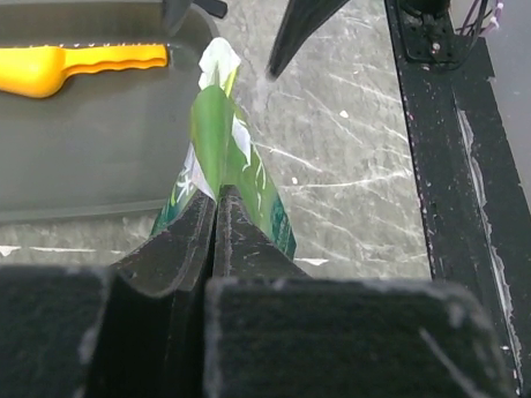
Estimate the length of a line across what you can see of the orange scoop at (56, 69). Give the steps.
Actual span: about 4.9 cm
Opposite edges: (56, 47), (57, 92)
Apparent span = sqrt((57 - 56)^2 + (92 - 47)^2) = 45 px
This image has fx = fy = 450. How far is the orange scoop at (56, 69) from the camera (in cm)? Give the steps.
Distance from the camera = focal length * actual span / apparent span = 450 * 4.9 / 45 = 49.0 cm
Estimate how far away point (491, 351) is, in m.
0.03
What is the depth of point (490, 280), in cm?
44.2
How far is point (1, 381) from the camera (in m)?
0.03
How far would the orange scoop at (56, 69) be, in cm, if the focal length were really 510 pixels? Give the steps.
Distance from the camera = focal length * actual span / apparent span = 510 * 4.9 / 45 = 55.5 cm
